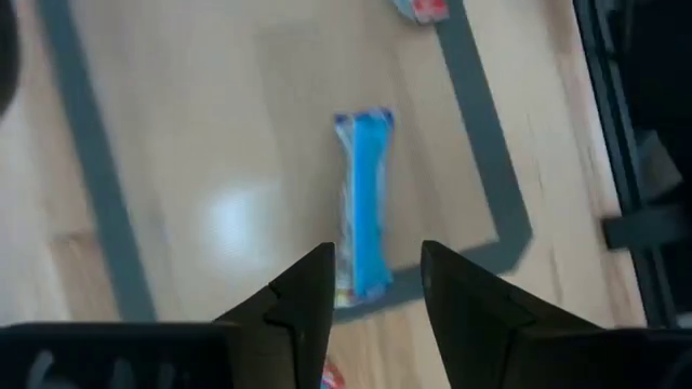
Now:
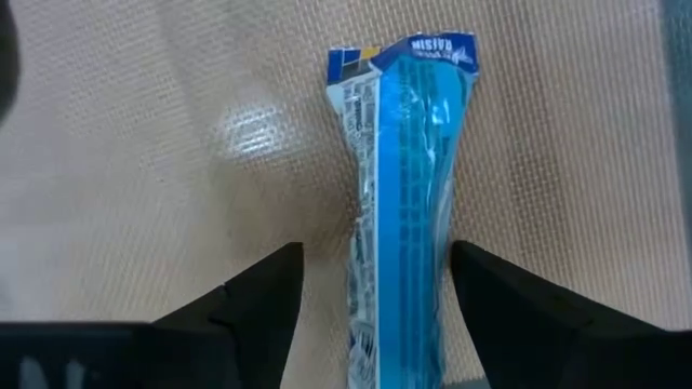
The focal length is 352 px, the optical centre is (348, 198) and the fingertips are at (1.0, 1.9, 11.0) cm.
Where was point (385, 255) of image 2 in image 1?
[358, 193]
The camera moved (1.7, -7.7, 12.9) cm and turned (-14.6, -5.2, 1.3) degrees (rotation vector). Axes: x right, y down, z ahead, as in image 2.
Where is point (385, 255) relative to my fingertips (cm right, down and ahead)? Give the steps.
Match in image 1: (358, 193)
Lens distortion: small
Corrected for the turn = (358, 193) rotated by (14.6, 5.2, -1.3) degrees = (390, 100)
Parallax in y = 100 - 255 = -155 px
Pixels from centre = 100 - 198 = -98 px
Depth = (focal length · move down - pixels from centre · move ahead) / parallax = (352 · (-7.7) - (-98) · 12.9) / (-155) = (-2710.4 - (-1264.2)) / (-155) = -1446.2 / (-155) = 9.3 cm
Right of the camera = (x - centre x) · depth / focal length = (385 - 348) · 9.3 / 352 = 1.0 cm
Down from the camera = (y - centre y) · depth / focal length = (255 - 198) · 9.3 / 352 = 1.5 cm
From the fingertips = (right, down, depth) - fingertips = (1.0, 1.5, 9.3) - (1.0, 1.9, 11.0) = (0.0, -0.4, -1.7) cm
Between the fingers? yes
